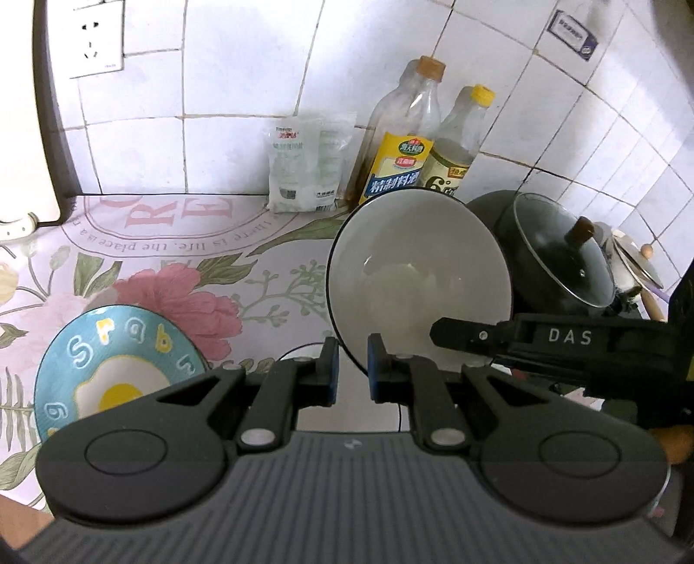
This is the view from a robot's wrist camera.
Distance (the surface at <112, 63>, the surface at <104, 78>)	2.6 centimeters
lidded pot (x, y)	<560, 256>
bag (x, y)	<306, 163>
larger camera distance the surface at <137, 422> or the surface at <579, 368>	The surface at <579, 368>
flowered tablecloth (x, y)	<182, 256>
blue egg plate (x, y)	<113, 373>
